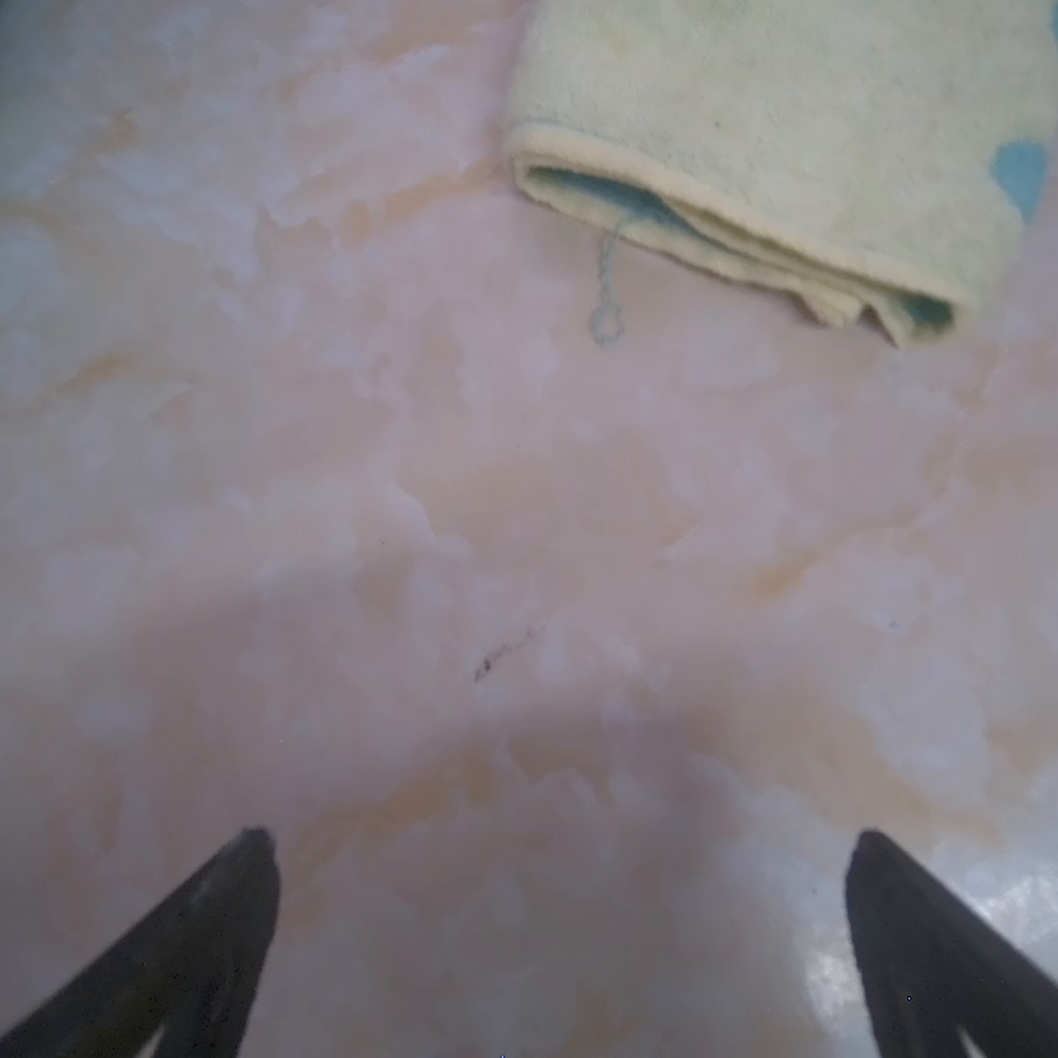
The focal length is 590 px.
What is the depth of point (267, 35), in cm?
18.0
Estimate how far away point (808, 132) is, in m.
0.143
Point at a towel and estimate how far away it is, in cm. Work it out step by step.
Location: (815, 145)
Endpoints: (512, 172), (1046, 172)
Size in the image = 1046 − 512 = 534 px
Actual size ≈ 13.0 cm
Depth = focal length × actual size ÷ size in the image = 590 × 13.0 ÷ 534 = 14.4 cm
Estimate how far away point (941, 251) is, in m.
0.136
